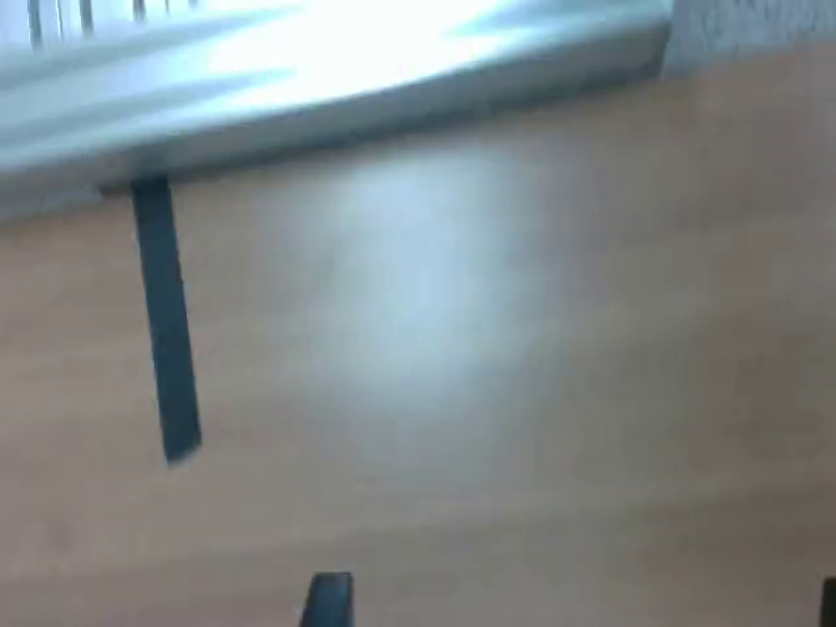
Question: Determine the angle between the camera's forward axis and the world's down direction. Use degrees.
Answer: about 12°

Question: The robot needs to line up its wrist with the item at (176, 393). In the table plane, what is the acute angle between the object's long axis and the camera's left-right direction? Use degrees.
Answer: about 81°

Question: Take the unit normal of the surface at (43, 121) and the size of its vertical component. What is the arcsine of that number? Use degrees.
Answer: about 84°

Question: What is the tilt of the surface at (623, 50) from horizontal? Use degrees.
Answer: about 84°

